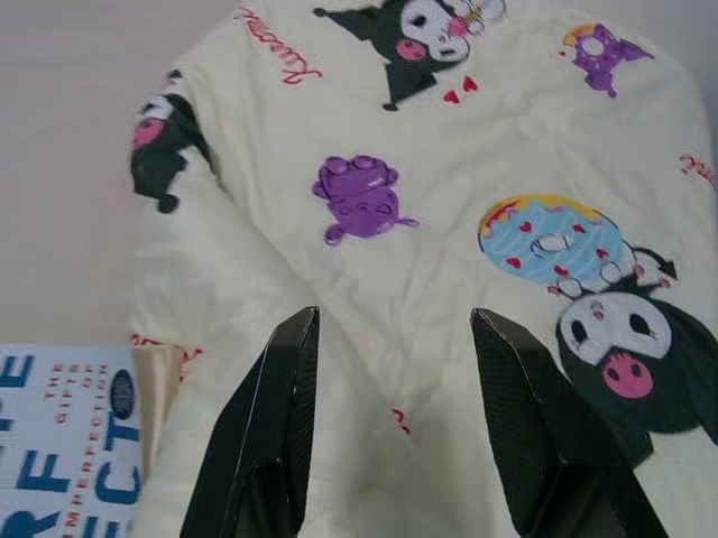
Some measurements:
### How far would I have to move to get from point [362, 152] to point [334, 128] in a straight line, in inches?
around 1.8 in

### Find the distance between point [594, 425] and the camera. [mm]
around 73 mm

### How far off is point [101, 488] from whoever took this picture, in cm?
around 30.3 cm

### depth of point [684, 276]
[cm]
around 42.4 cm

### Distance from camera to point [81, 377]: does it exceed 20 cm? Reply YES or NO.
YES

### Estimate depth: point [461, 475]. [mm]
around 321 mm

